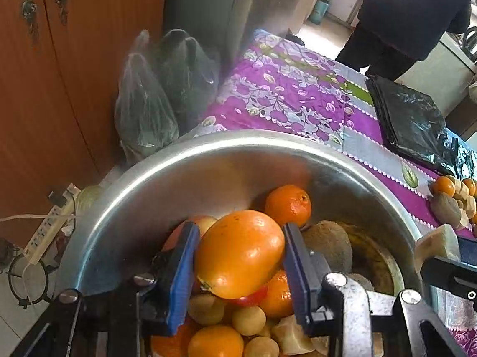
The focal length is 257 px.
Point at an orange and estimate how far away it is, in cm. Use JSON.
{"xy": [237, 252], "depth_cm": 9.5}
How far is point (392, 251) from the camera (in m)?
0.20
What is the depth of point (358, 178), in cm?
21.0
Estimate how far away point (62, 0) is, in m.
0.35
